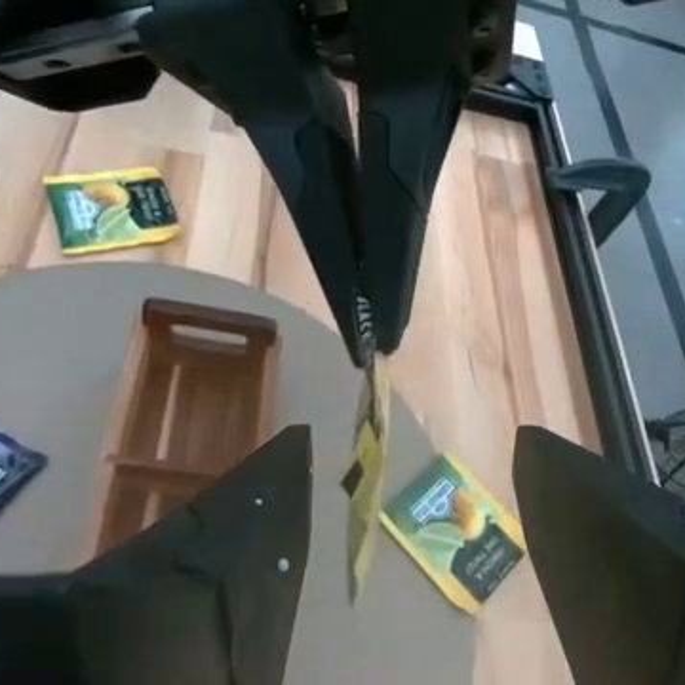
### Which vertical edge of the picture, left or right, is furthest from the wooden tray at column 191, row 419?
right

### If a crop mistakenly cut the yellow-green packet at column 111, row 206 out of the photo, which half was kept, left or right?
right

